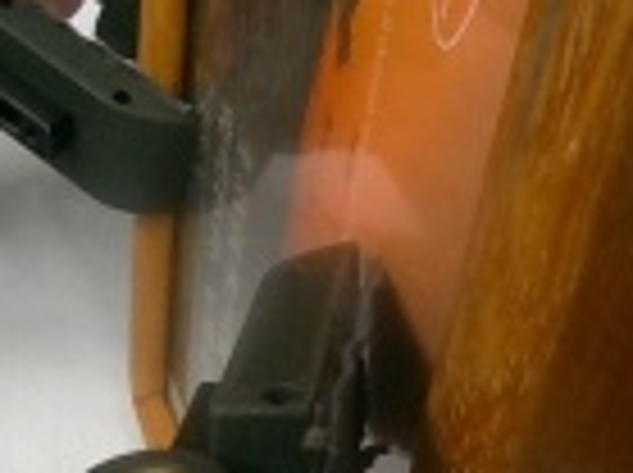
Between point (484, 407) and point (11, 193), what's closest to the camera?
point (484, 407)
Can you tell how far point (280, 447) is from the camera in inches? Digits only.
2.9
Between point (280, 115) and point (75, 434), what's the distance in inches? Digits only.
5.4
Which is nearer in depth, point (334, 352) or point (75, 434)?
point (334, 352)
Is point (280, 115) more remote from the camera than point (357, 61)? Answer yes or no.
yes
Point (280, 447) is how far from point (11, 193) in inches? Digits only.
10.1
